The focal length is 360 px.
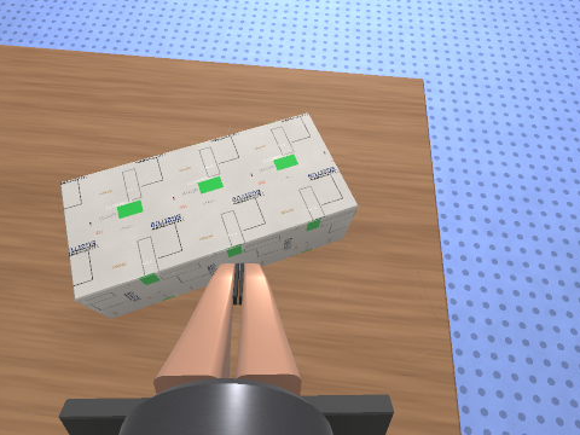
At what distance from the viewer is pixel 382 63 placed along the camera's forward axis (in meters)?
1.27

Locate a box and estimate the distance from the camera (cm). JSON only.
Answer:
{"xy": [202, 214], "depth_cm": 22.1}

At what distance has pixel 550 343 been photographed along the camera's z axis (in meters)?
0.88

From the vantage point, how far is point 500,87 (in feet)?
4.08

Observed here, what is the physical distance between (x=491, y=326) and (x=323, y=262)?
0.80 meters

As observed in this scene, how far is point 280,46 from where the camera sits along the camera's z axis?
1.29 metres

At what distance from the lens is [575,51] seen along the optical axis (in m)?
1.34

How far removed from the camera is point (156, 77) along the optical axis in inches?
13.54

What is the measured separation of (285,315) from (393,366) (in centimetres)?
7.7

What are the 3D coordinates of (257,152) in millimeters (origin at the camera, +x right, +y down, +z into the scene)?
(-22, -44, 244)

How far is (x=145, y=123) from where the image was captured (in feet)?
1.04

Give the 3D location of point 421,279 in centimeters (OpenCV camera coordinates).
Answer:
(9.5, 4.5, 26.8)

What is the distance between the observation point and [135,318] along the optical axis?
242 mm

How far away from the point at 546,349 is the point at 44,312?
40.08 inches

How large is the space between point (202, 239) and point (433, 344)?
16.9 cm
